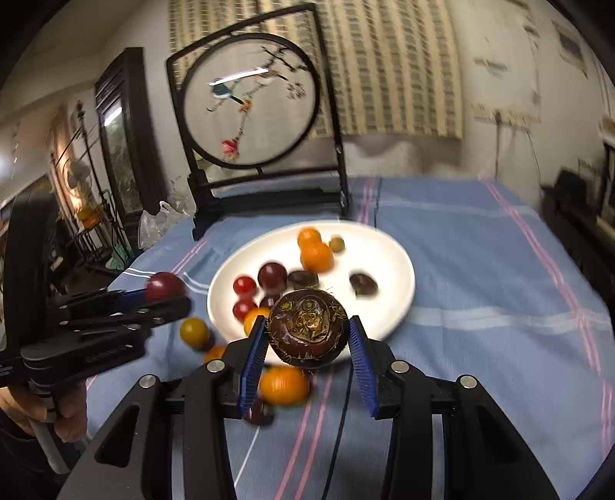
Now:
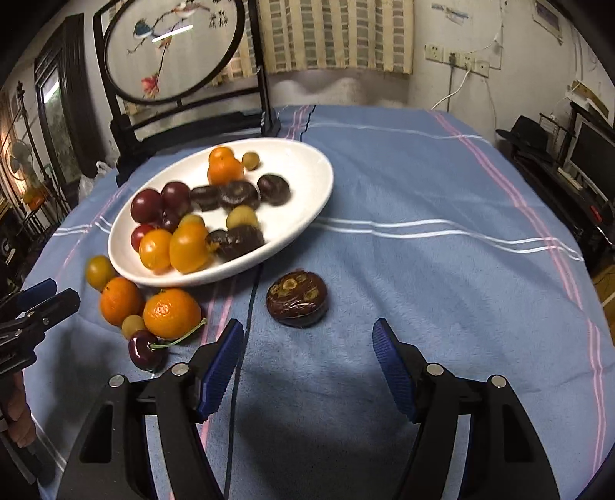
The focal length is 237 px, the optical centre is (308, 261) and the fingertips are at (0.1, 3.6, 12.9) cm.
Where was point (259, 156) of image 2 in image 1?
[344, 241]
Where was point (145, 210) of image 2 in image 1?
[249, 288]
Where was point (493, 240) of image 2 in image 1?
[535, 326]
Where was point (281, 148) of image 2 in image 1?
[365, 236]
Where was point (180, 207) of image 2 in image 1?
[278, 285]
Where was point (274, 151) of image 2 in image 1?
[357, 237]
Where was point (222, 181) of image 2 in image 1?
[315, 266]
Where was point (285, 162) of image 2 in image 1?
[369, 251]
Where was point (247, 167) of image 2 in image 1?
[334, 251]
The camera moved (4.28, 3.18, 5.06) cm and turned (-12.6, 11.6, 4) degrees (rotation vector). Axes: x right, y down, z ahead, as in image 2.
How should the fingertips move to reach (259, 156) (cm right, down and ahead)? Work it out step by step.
Same point in image 1: (344, 241)
Lens distortion: too large to triangulate
Depth ≈ 29.2 cm
Right of the camera ≈ -6.6 cm
Down from the camera ≈ -14.2 cm
From the fingertips = (right, down, depth) - fingertips = (-6.6, -14.2, 29.2) - (0.1, 3.6, 12.9) = (-6.7, -17.8, 16.3) cm
Between the fingers? no
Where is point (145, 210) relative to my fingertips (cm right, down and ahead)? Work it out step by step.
Same point in image 1: (249, 288)
Lens distortion: too large to triangulate
Depth ≈ 18.9 cm
Right of the camera ≈ -16.1 cm
Down from the camera ≈ -5.0 cm
From the fingertips = (right, down, depth) - fingertips = (-16.1, -5.0, 18.9) - (0.1, 3.6, 12.9) = (-16.2, -8.6, 6.0) cm
Between the fingers? no
